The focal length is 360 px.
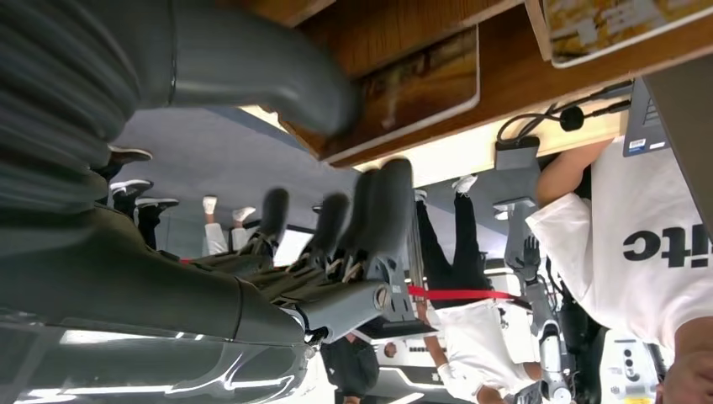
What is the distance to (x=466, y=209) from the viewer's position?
2.596m

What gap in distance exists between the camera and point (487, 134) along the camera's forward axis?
426mm
